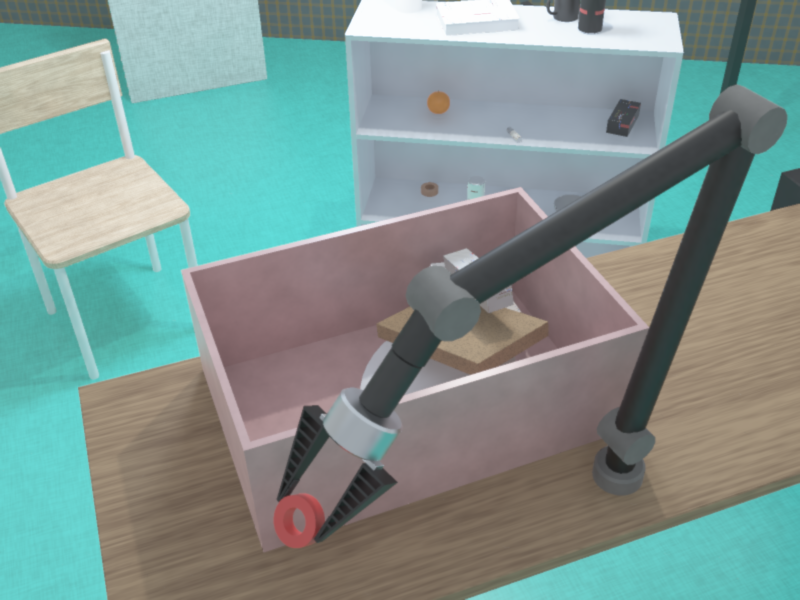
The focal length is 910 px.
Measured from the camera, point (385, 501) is 1.33 meters away.
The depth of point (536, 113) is 2.76 meters.
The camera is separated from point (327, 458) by 1.23 meters.
